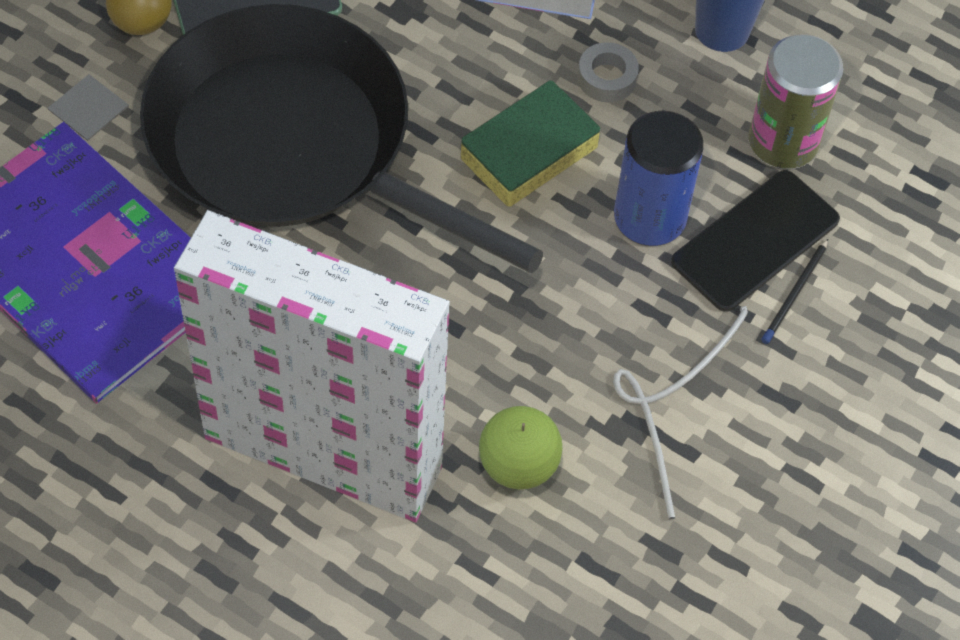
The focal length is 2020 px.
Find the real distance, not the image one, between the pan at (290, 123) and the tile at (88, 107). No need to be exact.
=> Close to 0.2 metres.
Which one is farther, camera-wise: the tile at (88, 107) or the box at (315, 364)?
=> I think the tile.
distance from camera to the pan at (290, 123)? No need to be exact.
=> Its depth is about 1.9 metres.
